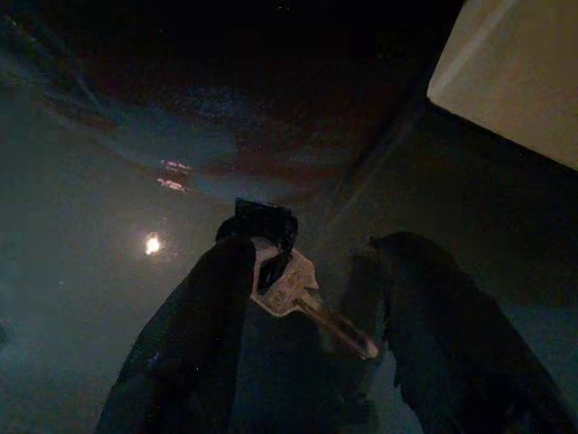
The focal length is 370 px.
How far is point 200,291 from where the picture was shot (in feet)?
0.240

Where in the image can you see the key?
(302, 298)

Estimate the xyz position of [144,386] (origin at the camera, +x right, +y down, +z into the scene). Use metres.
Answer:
(-0.023, 0.028, 0.058)

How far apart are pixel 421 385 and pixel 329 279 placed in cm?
6.3

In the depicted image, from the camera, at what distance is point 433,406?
0.063 meters

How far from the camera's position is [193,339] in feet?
0.211

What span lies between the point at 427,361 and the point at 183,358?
0.043 meters

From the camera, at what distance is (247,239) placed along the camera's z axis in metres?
0.108

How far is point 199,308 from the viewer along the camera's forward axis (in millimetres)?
69

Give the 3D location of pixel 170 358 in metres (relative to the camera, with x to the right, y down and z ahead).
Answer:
(-0.020, 0.024, 0.061)

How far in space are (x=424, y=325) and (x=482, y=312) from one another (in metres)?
0.011

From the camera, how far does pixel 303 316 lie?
116 millimetres

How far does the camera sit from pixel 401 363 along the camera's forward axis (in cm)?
7.5

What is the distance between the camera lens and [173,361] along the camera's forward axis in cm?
6.0
